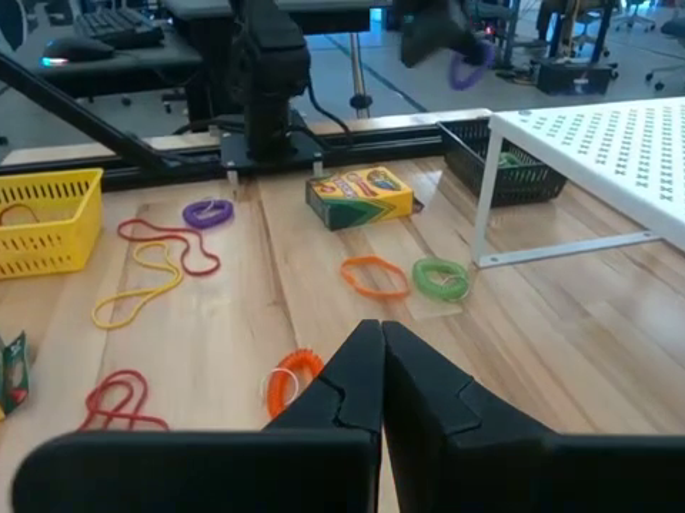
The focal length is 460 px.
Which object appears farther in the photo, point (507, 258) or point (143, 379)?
point (507, 258)

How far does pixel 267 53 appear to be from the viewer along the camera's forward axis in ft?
1.626

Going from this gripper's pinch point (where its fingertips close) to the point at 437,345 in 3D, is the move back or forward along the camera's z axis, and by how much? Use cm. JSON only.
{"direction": "forward", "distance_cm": 22.8}

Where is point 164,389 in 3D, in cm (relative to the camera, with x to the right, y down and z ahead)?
(-11.8, 8.8, 30.5)

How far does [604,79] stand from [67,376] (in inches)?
164.97

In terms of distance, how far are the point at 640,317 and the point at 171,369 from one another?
356 millimetres

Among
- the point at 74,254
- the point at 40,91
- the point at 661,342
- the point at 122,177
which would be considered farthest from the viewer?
the point at 122,177

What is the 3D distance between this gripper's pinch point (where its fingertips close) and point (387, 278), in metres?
0.298

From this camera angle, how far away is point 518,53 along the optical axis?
3.924 meters

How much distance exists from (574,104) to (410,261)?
11.571 feet

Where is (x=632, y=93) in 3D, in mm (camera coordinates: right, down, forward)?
(2155, -1211, 3407)

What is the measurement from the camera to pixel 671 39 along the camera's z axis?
396.8cm

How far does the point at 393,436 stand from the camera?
87 mm

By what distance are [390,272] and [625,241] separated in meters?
0.239

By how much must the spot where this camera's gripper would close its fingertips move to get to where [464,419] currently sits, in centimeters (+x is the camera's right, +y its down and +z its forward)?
(0.6, 0.3, -4.7)

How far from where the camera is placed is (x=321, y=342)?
0.341 metres

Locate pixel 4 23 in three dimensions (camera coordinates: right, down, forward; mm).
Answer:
(-2285, -1581, 3119)

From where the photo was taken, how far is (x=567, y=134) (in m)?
0.309

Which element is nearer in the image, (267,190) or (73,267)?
(73,267)

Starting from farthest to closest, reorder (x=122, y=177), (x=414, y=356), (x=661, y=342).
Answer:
(x=122, y=177) > (x=661, y=342) > (x=414, y=356)

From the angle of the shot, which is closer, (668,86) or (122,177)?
(122,177)

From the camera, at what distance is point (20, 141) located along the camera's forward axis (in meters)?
2.786

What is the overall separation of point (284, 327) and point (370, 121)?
0.477 meters

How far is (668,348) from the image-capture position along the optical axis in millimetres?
333

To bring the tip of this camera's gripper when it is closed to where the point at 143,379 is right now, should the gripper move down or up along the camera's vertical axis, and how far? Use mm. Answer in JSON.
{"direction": "down", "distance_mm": 64}

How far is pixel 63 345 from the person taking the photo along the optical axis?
33.8 centimetres

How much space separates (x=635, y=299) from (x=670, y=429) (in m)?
0.130
